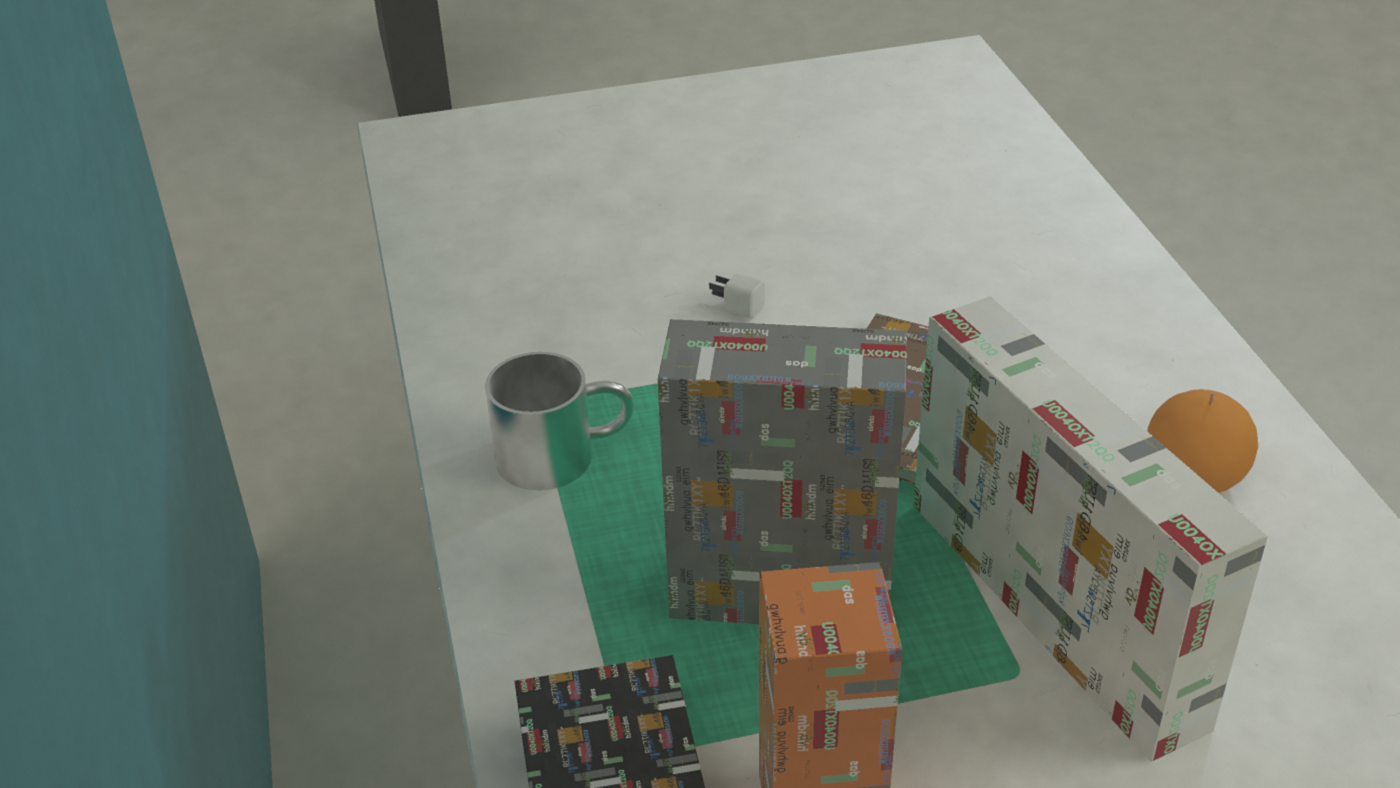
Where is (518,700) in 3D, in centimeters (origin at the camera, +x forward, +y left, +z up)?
(102.7, 11.6, -19.6)

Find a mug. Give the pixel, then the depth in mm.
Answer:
(550, 434), 1224 mm

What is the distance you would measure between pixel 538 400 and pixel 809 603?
1.479 ft

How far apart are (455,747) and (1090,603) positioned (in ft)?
3.23

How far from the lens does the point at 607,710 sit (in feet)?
3.34

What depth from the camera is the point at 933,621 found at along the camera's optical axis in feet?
3.74

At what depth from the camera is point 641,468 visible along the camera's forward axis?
1.27 meters

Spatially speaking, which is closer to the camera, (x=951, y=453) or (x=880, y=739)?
(x=880, y=739)

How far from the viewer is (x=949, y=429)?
1.15m

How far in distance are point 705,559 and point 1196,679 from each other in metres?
0.33

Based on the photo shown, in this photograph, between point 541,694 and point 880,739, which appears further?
point 541,694

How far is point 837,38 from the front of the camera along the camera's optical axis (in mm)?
3176

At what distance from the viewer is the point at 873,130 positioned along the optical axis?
1.68 metres

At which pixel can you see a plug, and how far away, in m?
(740,294), 1.412 m

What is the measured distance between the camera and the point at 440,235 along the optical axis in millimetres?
1543

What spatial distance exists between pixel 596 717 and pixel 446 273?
23.55 inches

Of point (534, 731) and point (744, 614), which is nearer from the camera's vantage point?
point (534, 731)

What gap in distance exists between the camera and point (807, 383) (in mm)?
1002

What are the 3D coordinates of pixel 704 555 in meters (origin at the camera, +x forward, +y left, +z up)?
(1.104, -0.003, -0.111)
